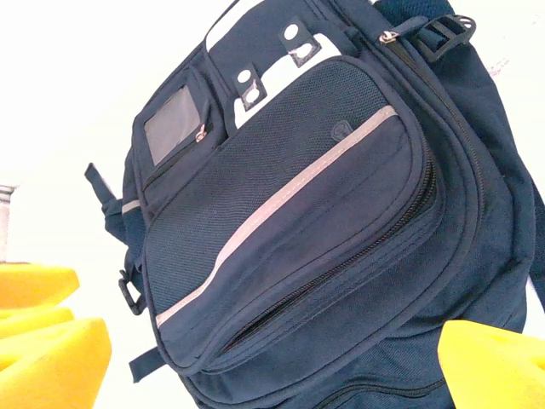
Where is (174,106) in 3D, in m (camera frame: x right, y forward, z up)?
(-0.107, 0.358, 0.105)

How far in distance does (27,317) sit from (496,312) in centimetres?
25.2

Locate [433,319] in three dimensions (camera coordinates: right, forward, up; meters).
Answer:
(0.081, 0.167, -0.058)

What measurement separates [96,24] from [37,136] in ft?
0.923

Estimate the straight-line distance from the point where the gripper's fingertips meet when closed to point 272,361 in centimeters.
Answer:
11.3

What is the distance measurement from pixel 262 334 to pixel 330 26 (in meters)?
0.233

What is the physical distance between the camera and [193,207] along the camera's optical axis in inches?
10.25

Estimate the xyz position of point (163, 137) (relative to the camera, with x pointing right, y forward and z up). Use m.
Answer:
(-0.116, 0.350, 0.070)

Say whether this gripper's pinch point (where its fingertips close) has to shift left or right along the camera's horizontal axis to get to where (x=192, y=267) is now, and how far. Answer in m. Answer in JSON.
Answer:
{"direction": "left", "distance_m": 0.061}

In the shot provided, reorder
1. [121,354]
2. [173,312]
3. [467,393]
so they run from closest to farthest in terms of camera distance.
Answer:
[467,393] → [173,312] → [121,354]

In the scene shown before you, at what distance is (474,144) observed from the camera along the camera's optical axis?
175 mm

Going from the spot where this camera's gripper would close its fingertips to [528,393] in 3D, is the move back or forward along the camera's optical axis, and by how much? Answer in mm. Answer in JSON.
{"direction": "back", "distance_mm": 31}

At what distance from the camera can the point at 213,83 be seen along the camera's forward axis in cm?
32.5

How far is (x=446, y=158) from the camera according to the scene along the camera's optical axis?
17.2 cm

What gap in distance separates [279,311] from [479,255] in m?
0.107

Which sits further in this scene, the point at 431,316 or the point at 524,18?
the point at 524,18

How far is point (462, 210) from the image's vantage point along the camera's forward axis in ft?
0.509

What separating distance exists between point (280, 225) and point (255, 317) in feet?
0.182

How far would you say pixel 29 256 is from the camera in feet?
2.043

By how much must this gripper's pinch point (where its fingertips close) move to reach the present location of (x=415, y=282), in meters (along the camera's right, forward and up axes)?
(0.066, 0.064, -0.002)

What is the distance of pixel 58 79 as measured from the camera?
50.1 cm

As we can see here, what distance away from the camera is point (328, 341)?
0.582 ft

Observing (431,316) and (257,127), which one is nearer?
(431,316)

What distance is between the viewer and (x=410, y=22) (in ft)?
0.758

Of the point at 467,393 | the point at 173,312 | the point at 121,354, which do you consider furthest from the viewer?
the point at 121,354

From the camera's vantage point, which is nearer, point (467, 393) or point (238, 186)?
point (467, 393)

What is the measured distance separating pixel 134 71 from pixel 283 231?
1.489ft
